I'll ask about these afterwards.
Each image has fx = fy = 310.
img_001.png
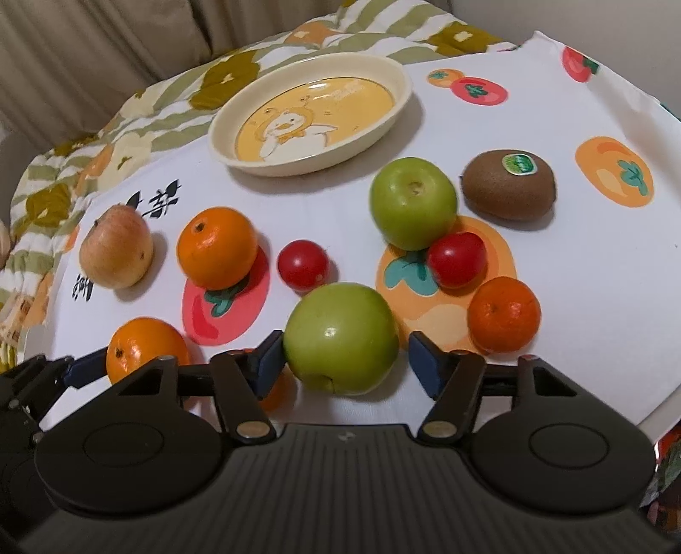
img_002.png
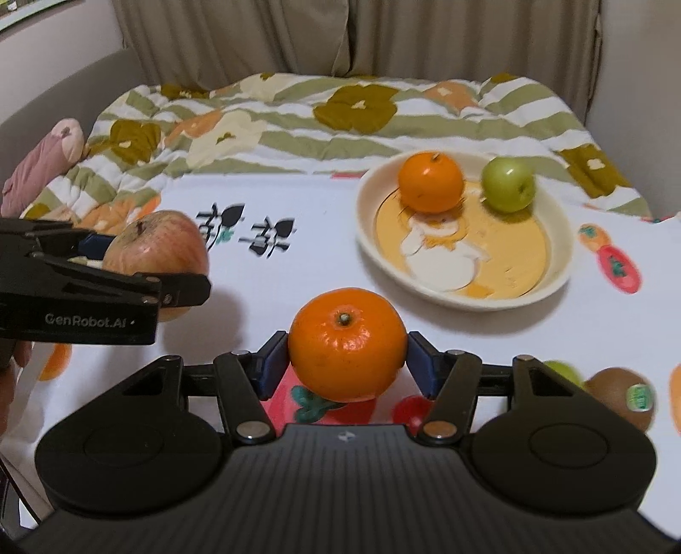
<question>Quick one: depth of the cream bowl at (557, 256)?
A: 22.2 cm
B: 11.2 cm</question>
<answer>A</answer>
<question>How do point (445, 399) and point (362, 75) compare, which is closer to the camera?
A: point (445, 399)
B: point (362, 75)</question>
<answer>A</answer>
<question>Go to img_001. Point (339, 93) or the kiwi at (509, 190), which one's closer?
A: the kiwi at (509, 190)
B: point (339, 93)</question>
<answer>A</answer>
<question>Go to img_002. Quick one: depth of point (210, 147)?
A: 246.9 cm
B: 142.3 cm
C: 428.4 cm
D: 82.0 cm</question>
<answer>D</answer>
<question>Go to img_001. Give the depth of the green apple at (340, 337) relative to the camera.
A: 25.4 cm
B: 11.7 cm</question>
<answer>B</answer>
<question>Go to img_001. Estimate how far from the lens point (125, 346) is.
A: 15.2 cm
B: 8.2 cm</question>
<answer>A</answer>
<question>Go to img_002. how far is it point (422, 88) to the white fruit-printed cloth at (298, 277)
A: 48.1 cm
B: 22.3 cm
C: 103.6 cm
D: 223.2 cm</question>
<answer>C</answer>
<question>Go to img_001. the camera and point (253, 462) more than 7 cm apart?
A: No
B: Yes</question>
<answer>A</answer>
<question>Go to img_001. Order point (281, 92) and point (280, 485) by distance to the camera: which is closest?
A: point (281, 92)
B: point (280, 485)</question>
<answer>B</answer>
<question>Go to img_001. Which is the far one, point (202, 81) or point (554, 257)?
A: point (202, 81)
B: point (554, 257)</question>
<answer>A</answer>
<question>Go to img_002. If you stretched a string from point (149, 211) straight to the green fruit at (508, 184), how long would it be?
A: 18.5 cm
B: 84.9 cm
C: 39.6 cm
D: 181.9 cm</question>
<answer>C</answer>
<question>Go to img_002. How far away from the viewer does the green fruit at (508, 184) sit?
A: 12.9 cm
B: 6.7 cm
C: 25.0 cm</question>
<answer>C</answer>
